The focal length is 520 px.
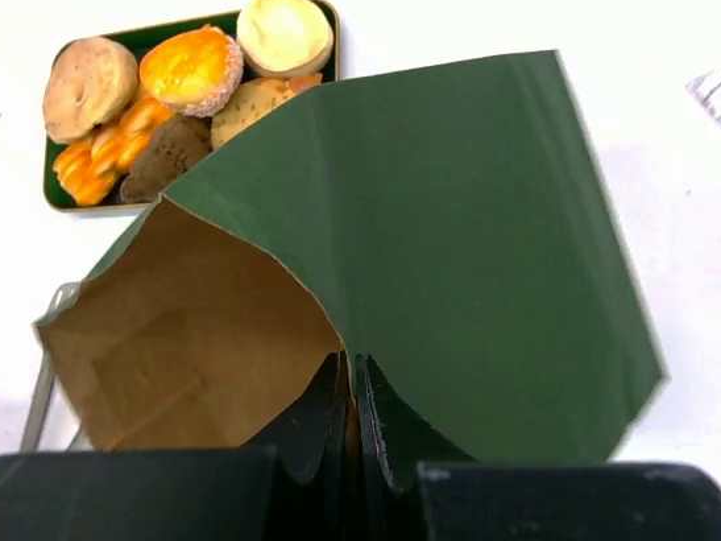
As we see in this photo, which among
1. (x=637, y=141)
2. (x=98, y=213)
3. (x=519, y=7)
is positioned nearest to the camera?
(x=637, y=141)

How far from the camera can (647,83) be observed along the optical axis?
1.331ft

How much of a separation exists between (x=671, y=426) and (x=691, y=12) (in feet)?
1.043

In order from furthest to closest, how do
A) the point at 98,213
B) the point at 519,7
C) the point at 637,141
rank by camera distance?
the point at 98,213
the point at 519,7
the point at 637,141

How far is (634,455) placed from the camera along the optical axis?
37.9cm

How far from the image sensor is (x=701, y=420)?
1.218 ft

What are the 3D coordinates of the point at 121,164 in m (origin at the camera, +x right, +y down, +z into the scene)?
(-0.230, -0.102, 0.497)

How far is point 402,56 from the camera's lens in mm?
460

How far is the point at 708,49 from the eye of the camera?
397 mm

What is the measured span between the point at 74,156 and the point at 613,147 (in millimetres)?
495

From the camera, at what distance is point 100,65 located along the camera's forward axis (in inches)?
18.20

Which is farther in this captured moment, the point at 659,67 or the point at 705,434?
the point at 659,67

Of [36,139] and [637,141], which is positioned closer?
[637,141]

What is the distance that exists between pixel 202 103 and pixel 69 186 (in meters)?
0.190

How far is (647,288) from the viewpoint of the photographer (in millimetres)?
388

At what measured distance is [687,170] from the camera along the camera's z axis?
0.392 meters

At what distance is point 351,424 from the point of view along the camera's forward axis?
91 millimetres

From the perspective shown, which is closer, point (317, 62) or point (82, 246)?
point (317, 62)

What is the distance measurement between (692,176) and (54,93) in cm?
55.8

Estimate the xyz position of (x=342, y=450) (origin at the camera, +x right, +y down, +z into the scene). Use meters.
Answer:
(-0.003, 0.028, 0.080)

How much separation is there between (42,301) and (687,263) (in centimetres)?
59.2

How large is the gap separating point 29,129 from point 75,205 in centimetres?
12.1

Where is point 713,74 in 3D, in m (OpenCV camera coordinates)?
(0.270, -0.150, 0.395)
